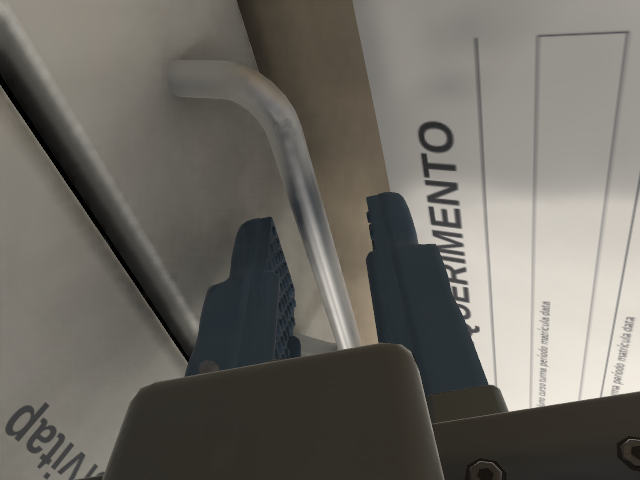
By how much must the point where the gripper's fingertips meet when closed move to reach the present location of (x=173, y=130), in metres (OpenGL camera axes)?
(-0.041, 0.030, 0.020)

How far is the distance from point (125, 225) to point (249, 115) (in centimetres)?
5.4

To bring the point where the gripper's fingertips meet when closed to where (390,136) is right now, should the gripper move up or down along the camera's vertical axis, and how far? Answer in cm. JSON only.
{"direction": "up", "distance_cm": 3.5}

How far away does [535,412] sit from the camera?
0.069m

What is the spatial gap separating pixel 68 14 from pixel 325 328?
16.5 centimetres

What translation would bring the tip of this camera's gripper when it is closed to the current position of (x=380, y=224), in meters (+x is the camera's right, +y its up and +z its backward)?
(0.013, 0.006, 0.023)

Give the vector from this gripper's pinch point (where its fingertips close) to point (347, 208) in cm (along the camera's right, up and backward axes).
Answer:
(0.8, 1.4, -4.5)

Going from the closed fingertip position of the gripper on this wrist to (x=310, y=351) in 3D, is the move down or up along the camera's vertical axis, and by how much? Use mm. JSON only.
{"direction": "down", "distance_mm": 41}

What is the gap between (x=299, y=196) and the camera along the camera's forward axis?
141 mm

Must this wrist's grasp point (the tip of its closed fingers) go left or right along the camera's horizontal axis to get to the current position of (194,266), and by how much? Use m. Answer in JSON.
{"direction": "left", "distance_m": 0.039}

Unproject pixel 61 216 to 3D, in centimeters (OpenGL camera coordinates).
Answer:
(-5.6, 0.5, -11.5)

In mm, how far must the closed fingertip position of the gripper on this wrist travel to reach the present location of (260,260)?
31

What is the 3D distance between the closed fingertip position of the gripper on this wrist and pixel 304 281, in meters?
0.058

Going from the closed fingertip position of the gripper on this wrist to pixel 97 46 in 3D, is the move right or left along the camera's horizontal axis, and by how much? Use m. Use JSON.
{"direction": "left", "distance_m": 0.050}

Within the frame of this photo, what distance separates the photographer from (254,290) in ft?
0.404

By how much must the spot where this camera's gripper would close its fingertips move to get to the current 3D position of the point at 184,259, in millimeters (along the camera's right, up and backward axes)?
(-41, -4, 9)

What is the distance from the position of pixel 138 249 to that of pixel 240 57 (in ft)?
0.208

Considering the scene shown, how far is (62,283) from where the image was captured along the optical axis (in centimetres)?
11.8

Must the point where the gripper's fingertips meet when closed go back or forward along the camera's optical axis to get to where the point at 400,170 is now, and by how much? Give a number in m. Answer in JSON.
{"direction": "forward", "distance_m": 0.019}

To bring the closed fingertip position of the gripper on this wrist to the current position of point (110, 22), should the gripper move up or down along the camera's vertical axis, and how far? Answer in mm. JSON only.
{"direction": "up", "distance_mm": 49}
